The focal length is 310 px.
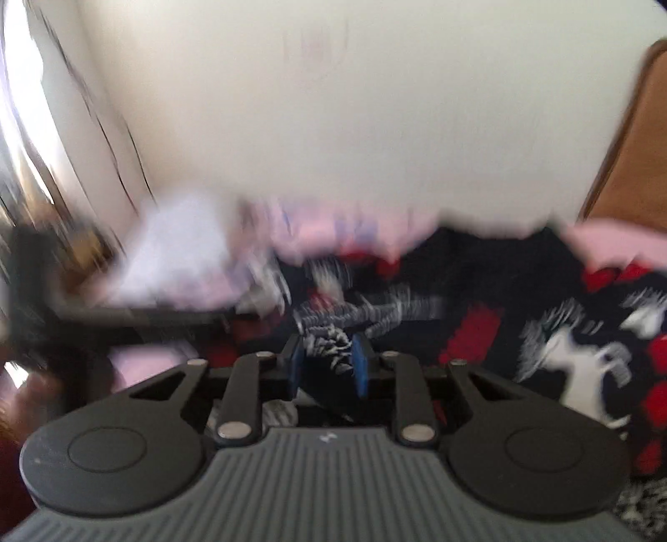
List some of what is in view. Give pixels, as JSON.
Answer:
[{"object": "sweater", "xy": [480, 317]}]

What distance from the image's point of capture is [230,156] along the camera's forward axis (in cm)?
40.0

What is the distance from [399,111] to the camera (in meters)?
0.246

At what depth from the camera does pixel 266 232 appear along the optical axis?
1.426 feet

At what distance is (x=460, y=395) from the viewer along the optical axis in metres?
0.069

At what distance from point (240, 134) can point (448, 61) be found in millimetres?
269

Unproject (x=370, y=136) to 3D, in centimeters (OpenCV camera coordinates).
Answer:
(3.8, -12.8, 27.9)

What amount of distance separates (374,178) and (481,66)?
0.160 meters

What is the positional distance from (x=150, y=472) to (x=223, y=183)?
463mm

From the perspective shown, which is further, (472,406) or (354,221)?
(354,221)

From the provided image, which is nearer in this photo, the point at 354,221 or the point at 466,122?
the point at 466,122

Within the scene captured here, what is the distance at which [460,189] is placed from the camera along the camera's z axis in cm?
26.9

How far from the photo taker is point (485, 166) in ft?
0.783

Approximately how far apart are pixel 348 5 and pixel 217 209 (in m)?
0.343

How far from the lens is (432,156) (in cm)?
26.1

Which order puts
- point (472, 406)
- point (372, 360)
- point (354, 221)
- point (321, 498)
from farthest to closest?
point (354, 221) > point (372, 360) > point (472, 406) > point (321, 498)

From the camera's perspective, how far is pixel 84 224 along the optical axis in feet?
1.826

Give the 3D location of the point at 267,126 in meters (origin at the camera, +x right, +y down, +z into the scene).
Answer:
(-0.074, -0.167, 0.331)
